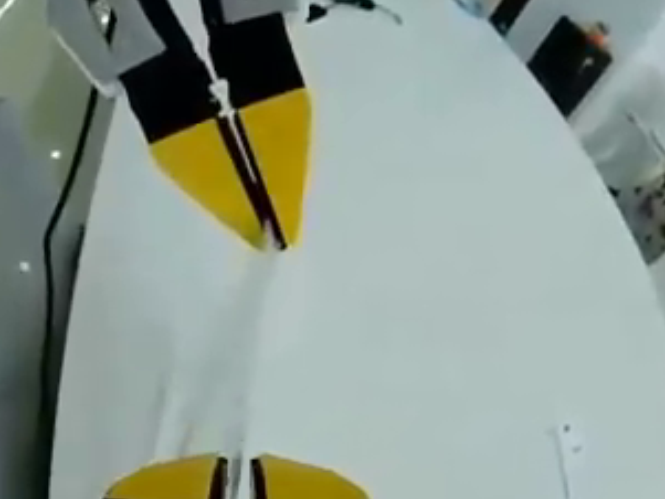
[request] What's the depth to point (275, 184)? Round it.
[reply] Approx. 14 centimeters
[request] For this image, is point (394, 1) less than 60 centimeters away from the camera? (yes/no)
[reply] No
[request] Say how much deeper point (480, 9) sits than point (279, 107). Round it.
[reply] Approx. 153 centimeters
[request] How far off is point (509, 14) from whoever took this picture? Round it.
[reply] Approx. 294 centimeters
[request] Say how far point (233, 314) is from point (279, 107). Round it.
[reply] Approx. 32 centimeters
